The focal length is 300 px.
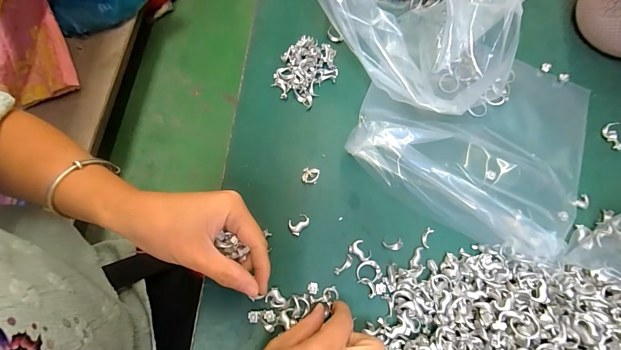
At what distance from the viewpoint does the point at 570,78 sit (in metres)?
0.33

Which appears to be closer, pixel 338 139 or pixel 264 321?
pixel 264 321

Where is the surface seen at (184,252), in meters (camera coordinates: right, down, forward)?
(-0.088, 0.053, 0.208)

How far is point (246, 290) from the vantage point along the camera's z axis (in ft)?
0.72

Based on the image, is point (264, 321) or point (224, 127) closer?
point (264, 321)

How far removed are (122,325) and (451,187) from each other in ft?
1.11

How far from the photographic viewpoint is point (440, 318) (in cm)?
25.5

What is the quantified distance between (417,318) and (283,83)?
26.0cm

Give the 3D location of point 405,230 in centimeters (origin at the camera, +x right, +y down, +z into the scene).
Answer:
(9.1, 5.3, 28.6)

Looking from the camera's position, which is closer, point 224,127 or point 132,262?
point 132,262

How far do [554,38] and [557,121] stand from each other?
0.11m

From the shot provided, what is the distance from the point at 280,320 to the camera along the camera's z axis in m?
0.26

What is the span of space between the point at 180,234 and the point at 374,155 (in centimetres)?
17.4

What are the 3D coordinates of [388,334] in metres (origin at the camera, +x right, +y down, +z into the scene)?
(0.066, 0.135, 0.252)

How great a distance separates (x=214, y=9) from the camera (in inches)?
47.34

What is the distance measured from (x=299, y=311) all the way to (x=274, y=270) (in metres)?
0.04

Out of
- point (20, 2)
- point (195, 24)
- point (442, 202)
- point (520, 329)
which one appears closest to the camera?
point (520, 329)

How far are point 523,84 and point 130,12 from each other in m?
1.04

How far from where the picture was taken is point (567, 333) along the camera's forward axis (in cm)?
22.5

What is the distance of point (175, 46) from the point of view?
3.678 ft

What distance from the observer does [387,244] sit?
0.922 feet

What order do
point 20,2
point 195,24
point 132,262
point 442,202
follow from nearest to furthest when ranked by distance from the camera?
point 442,202 < point 132,262 < point 20,2 < point 195,24

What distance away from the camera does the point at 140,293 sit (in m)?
0.36
